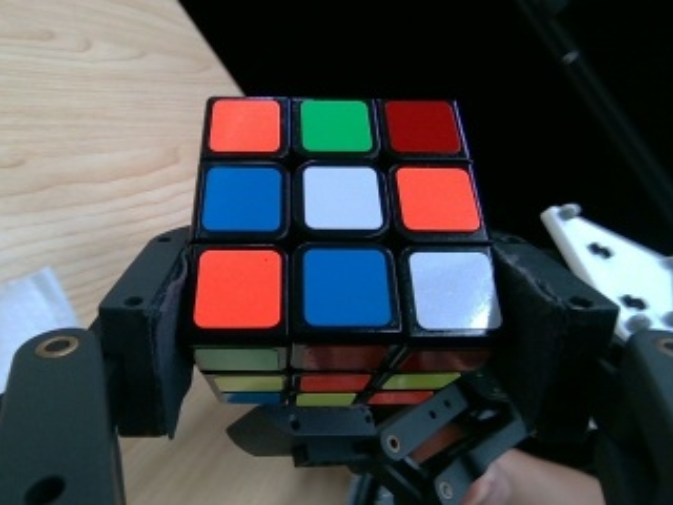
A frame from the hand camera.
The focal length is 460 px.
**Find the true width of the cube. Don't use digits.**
Six centimetres.

